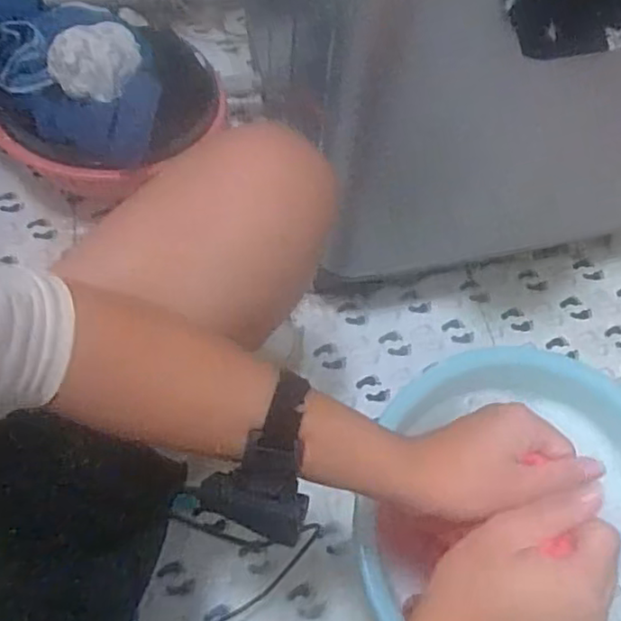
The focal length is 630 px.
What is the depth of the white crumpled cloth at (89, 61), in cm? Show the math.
Endpoints: (46, 61), (142, 61)
Physical span ~ 13.1 cm
Span in pixels = 142 - 46 = 96 px
Distance from the camera = focal length * physical span / span in pixels = 630 * 13.1 / 96 = 86.0 cm
